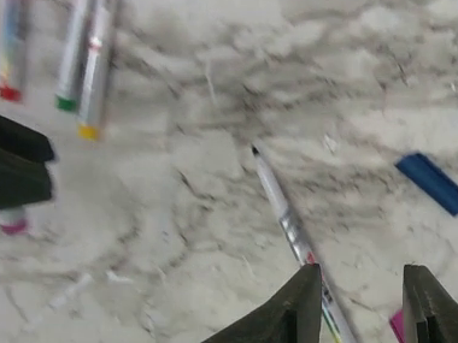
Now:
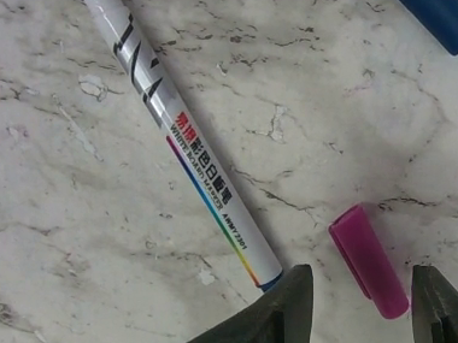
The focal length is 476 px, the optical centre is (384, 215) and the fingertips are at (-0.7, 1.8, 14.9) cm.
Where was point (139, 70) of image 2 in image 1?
[290, 231]
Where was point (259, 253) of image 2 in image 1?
[346, 337]
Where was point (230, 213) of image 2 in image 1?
[331, 310]
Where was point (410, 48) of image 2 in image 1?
[432, 215]
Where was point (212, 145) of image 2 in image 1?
[323, 271]
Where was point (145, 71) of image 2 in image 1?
[293, 232]
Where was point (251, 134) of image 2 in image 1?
[345, 265]
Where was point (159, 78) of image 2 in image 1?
[298, 236]
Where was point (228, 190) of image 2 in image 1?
[331, 297]
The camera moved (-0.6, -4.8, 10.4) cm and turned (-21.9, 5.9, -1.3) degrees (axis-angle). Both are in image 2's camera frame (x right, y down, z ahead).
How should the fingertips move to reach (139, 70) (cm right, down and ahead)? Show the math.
Match in image 1: (290, 231)
Lens distortion: small
Without the rotation = (290, 231) rotated by (21.9, -5.9, 1.3) degrees = (231, 37)
Disparity in x = 231 − 139 = 92 px
Pixels from centre = 231 − 384 = -153 px
Depth = (focal length × move right − pixels from centre × move ahead) / disparity = (476 × (-0.6) − (-153) × 10.4) / 92 = (-285.6 − (-1591.2)) / 92 = 1305.6 / 92 = 14.2 cm
Right of the camera = (x − centre x) × depth / focal length = (139 − 384) × 14.2 / 476 = -7.3 cm
Down from the camera = (y − centre y) × depth / focal length = (70 − 215) × 14.2 / 476 = -4.3 cm
Offset = (right, down, depth) − fingertips = (-7.3, -4.3, 14.2) − (-0.7, 1.8, 14.9) = (-6.6, -6.1, -0.7) cm
Between the fingers? no
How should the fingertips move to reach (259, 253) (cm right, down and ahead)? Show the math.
Match in image 1: (346, 337)
Lens distortion: small
Without the rotation = (346, 337) rotated by (21.9, -5.9, 1.3) degrees = (296, 151)
Disparity in y = 151 − 253 = -102 px
Pixels from centre = 151 − 215 = -64 px
Depth = (focal length × move down − pixels from centre × move ahead) / disparity = (476 × (-4.8) − (-64) × 10.4) / (-102) = (-2284.8 − (-665.6)) / (-102) = -1619.2 / (-102) = 15.9 cm
Right of the camera = (x − centre x) × depth / focal length = (259 − 384) × 15.9 / 476 = -4.2 cm
Down from the camera = (y − centre y) × depth / focal length = (253 − 215) × 15.9 / 476 = 1.3 cm
Offset = (right, down, depth) − fingertips = (-4.2, 1.3, 15.9) − (-0.7, 1.8, 14.9) = (-3.5, -0.5, 1.0) cm
Between the fingers? maybe
